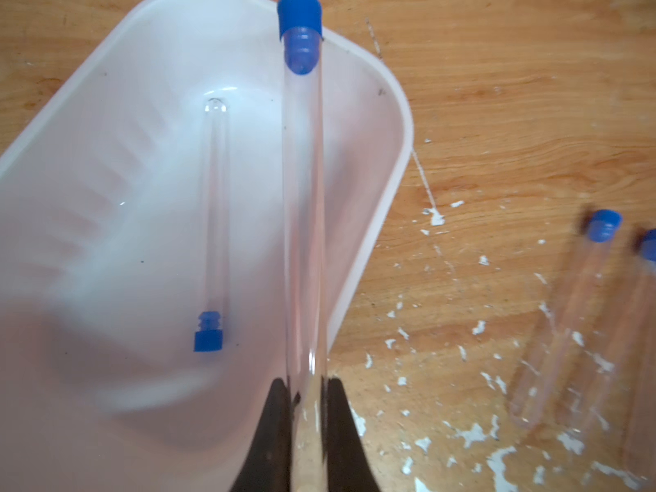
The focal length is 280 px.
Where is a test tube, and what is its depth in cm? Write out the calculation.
Pixel: (563, 311)
Edges: (515, 422), (605, 210)
Size in the image = √((605 - 515)² + (422 - 210)²) = 230 px
Physical size ≈ 16.6 cm
Distance from the camera = focal length · physical size / size in the image = 280 · 16.6 / 230 = 20.2 cm
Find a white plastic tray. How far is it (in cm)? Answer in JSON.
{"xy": [68, 393], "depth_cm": 14.7}
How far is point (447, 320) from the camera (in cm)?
18.8
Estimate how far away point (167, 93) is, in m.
0.17
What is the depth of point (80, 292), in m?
0.16
